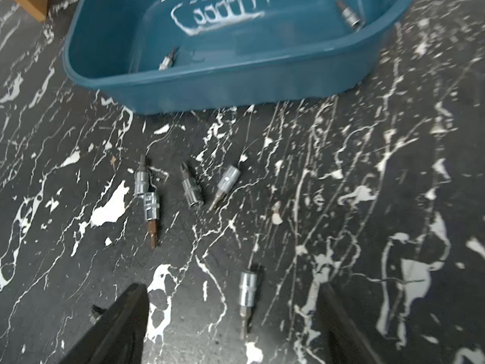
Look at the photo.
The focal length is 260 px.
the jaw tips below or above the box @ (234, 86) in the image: below
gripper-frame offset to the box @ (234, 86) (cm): left 0.0; up 4.4; forward 11.3
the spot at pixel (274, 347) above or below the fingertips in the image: below
